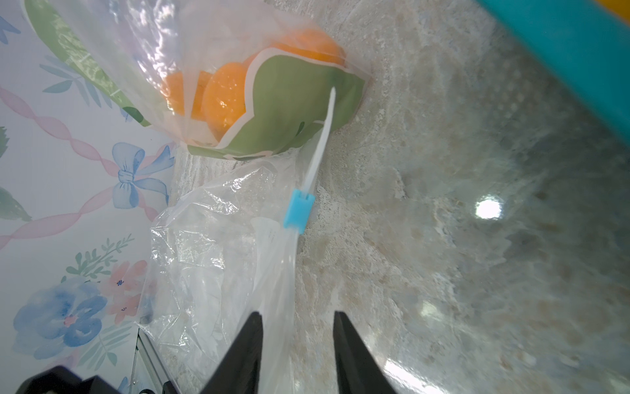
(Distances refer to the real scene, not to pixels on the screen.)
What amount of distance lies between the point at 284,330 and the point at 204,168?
0.305 meters

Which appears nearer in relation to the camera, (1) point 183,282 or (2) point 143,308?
(1) point 183,282

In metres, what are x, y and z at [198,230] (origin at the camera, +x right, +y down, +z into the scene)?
(-0.183, 0.056, 0.391)

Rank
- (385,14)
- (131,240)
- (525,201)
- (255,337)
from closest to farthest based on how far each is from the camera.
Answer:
(255,337) < (525,201) < (385,14) < (131,240)

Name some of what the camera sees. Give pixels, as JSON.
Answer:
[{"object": "blue slider", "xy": [299, 211]}]

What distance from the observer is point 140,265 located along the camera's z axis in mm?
558

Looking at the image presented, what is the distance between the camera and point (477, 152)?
0.506 feet

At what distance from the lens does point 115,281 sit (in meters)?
0.523

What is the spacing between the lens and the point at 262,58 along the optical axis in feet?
0.468

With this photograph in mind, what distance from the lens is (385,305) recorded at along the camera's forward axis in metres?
0.184

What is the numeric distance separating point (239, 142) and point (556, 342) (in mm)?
220

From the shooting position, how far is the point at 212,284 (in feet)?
1.173

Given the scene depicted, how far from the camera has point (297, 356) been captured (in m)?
0.237

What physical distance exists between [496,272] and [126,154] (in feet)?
2.170

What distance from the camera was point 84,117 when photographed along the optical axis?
0.454 m

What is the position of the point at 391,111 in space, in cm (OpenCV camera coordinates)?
(8.1, -7.1, 19.6)

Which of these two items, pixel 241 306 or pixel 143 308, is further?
pixel 143 308

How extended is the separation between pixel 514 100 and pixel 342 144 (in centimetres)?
12.8
